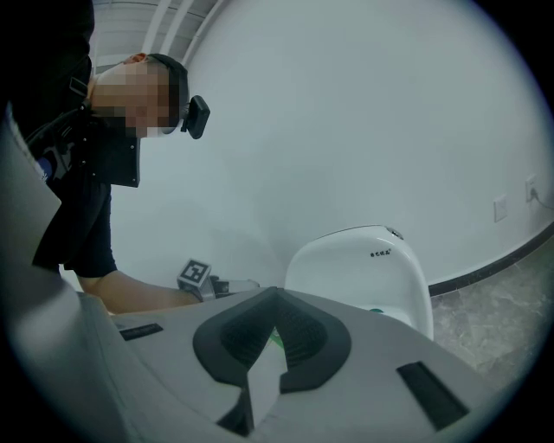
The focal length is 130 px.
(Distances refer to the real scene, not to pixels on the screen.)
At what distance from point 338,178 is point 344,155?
4.50 inches

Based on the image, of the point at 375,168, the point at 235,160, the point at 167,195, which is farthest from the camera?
the point at 235,160

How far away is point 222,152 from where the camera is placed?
917 millimetres

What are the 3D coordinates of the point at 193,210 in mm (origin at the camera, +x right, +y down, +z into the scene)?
(-541, -68, 755)

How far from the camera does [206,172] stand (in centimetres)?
90.5

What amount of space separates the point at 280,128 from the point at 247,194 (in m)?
0.491

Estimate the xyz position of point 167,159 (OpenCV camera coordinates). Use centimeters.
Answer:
(-78.8, -44.2, 72.1)

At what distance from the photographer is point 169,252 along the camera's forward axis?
0.591 m

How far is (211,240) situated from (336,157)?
0.846 metres

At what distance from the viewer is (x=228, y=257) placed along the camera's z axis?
80.4 centimetres

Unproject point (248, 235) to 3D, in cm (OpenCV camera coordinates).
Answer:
(-21.6, 10.9, 96.3)

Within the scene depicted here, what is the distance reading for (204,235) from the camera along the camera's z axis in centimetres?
75.4

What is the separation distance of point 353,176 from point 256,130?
2.002 feet

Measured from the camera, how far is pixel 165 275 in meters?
0.542

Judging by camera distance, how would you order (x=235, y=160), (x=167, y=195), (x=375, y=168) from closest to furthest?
(x=375, y=168) < (x=167, y=195) < (x=235, y=160)

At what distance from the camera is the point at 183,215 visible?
2.315ft

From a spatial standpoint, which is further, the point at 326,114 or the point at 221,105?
the point at 221,105

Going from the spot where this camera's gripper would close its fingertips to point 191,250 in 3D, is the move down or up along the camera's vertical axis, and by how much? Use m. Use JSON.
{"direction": "down", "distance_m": 0.119}

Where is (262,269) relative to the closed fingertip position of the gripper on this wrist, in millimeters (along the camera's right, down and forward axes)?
(-103, 301, 815)

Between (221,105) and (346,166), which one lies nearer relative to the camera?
(346,166)

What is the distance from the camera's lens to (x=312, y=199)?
67.4 cm

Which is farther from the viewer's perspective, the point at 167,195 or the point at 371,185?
the point at 167,195

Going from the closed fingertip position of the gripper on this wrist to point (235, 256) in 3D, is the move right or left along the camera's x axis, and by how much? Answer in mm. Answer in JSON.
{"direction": "left", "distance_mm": 274}

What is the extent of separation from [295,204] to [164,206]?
2.571ft

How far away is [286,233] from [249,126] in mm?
727

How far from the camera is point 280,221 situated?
2.792 ft

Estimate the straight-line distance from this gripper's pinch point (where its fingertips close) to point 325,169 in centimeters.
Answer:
62.7
